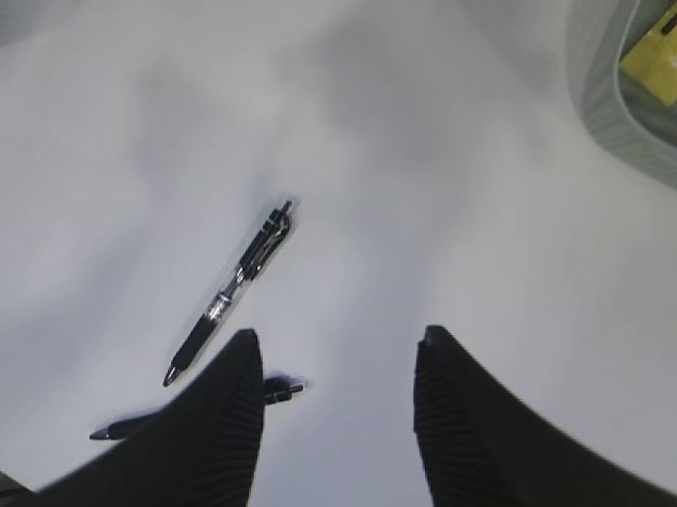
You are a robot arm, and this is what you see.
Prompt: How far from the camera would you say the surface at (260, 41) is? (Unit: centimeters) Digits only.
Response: 33.9

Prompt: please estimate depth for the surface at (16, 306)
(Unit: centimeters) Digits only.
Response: 37.1

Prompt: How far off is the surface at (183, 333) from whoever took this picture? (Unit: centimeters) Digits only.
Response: 35.4

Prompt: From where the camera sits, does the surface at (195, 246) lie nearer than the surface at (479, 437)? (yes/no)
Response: no

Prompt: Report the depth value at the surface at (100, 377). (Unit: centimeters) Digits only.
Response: 36.4

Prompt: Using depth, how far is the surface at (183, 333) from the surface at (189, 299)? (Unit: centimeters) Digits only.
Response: 2.3

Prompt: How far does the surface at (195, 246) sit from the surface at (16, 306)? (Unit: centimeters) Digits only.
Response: 13.8

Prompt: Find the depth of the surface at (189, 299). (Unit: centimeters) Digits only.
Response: 35.2

